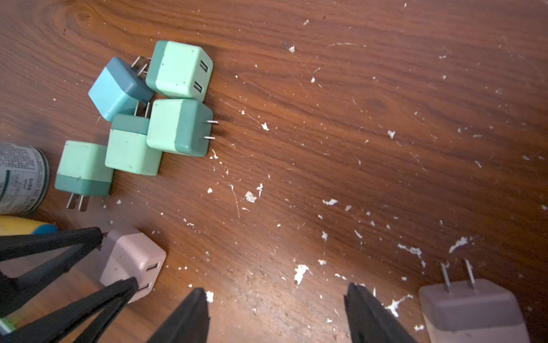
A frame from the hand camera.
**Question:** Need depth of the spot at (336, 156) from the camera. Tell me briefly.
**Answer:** 17.9 centimetres, roughly.

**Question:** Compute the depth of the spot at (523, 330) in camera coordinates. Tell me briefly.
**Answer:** Close to 11.4 centimetres.

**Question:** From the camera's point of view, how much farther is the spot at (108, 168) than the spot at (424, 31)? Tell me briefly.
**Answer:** Something like 3.9 centimetres.

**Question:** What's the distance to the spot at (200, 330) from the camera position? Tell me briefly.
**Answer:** Roughly 8.6 centimetres.

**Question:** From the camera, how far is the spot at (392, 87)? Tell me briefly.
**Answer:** The spot at (392, 87) sits about 17.7 centimetres away.

